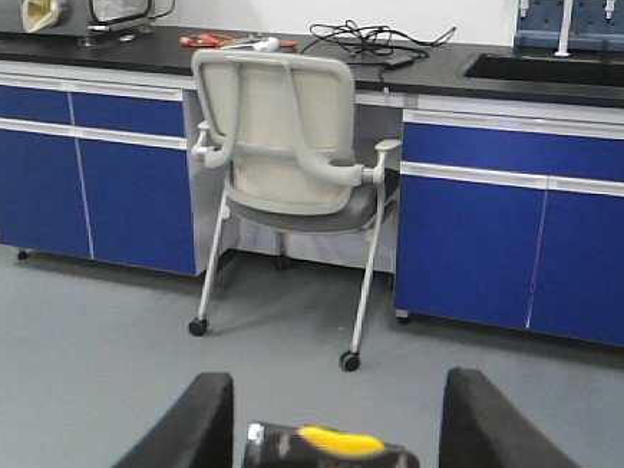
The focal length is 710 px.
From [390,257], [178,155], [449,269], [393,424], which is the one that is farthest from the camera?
[390,257]

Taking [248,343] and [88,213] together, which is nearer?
[248,343]

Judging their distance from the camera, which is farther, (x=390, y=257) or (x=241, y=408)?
(x=390, y=257)

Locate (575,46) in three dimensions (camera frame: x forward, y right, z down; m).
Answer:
(2.306, 0.858, -0.609)

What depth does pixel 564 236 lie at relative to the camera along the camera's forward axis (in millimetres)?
1883

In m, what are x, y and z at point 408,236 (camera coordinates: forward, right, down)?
(2.033, 0.276, 0.007)

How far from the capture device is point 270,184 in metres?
1.920

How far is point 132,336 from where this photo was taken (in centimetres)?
213.9

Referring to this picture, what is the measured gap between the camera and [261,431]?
113 millimetres

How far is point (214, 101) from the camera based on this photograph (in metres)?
1.861

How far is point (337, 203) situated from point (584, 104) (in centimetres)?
66.2

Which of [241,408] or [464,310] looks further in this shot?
[464,310]

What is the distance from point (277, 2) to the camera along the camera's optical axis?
2648mm

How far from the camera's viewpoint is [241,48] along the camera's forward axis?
206.9 centimetres

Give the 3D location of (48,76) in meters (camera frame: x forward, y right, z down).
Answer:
(2.241, -0.809, -0.483)

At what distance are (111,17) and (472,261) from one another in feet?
4.818

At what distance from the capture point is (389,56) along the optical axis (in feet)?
7.248

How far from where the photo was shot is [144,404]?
71.97 inches

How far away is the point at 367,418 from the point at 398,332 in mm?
420

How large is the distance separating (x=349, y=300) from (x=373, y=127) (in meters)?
0.599

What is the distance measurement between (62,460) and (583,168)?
1439mm

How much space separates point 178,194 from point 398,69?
0.783 metres

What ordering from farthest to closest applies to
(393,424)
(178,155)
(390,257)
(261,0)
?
(261,0) → (390,257) → (178,155) → (393,424)
